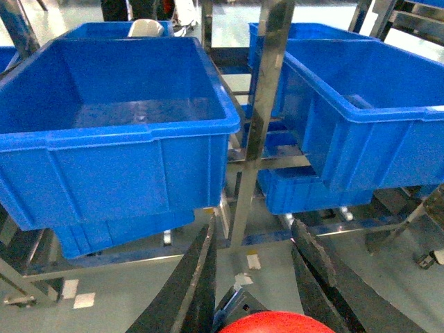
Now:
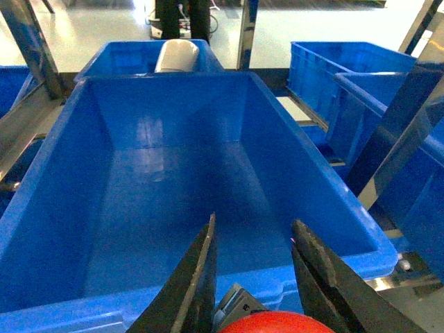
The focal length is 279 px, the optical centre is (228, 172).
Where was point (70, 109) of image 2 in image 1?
[38, 56]
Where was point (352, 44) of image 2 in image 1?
[304, 24]
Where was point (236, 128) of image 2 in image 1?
[187, 86]
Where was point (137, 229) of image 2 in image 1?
hidden
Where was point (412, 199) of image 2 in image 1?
[306, 124]
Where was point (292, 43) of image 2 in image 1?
[250, 24]
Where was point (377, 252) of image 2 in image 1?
[225, 118]
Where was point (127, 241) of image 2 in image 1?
hidden
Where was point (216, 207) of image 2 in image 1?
hidden
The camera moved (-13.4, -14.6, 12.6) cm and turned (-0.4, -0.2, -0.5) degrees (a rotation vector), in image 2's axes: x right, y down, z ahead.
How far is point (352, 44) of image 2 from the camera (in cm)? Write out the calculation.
In image 1: (304, 24)
Lens distortion: small
With the camera's turn undone = (304, 24) rotated by (0.4, 0.2, 0.5) degrees = (307, 22)
Disparity in x = 307 - 352 = -45 px
Pixels from centre = 307 - 228 = 79 px
Depth = (focal length * move right - pixels from centre * move ahead) / disparity = (279 * (-13.4) - 79 * 12.6) / (-45) = (-3738.6 - 995.4) / (-45) = -4734 / (-45) = 105.2 cm
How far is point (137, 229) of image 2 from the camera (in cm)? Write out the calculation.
In image 1: hidden, so can't triangulate
Depth ~ 47.0 cm
